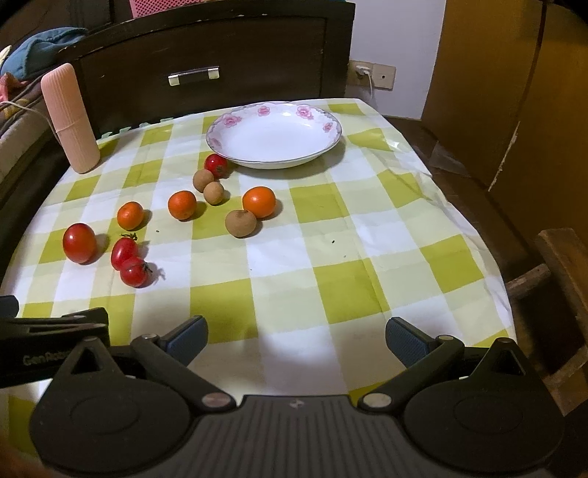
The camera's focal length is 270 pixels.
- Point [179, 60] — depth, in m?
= 0.36
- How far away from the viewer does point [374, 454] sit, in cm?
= 4
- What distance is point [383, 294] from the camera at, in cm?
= 23
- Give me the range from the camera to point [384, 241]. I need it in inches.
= 11
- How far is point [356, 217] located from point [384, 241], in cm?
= 4
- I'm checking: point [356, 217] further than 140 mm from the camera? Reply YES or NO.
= YES
